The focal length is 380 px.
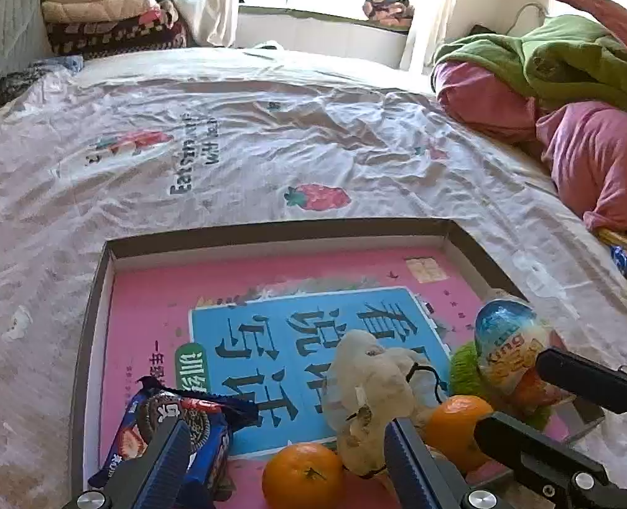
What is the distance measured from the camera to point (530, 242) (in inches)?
16.84

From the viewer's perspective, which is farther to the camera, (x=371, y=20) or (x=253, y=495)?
(x=371, y=20)

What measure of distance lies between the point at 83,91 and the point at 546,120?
991 mm

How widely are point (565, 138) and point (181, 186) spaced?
2.216ft

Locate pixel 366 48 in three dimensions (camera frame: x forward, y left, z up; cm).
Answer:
(265.0, -41.5, 160.6)

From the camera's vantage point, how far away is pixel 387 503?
6.21 inches

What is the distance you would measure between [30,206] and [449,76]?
0.937 metres

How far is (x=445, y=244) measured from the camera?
0.349 meters

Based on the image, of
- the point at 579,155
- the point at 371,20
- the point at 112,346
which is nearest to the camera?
the point at 112,346

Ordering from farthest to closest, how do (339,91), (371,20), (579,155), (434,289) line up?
1. (371,20)
2. (339,91)
3. (579,155)
4. (434,289)

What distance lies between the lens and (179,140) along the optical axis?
1.587 feet

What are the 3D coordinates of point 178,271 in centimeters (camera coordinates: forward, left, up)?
(28.0, 10.2, -1.1)

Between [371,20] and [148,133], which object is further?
[371,20]

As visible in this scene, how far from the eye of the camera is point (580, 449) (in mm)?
194

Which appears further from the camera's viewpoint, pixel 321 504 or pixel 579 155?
pixel 579 155

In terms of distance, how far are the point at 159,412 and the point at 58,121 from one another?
60.1cm

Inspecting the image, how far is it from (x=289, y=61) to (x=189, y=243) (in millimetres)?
1179

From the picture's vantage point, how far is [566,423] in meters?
0.201

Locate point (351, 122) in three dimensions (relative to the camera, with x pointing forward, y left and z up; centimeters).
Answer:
(62.7, -6.6, 22.7)

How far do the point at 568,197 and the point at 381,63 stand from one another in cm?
256.9

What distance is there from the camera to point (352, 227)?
1.062ft

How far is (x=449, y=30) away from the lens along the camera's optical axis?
99.09 inches

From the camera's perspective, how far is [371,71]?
4.101ft
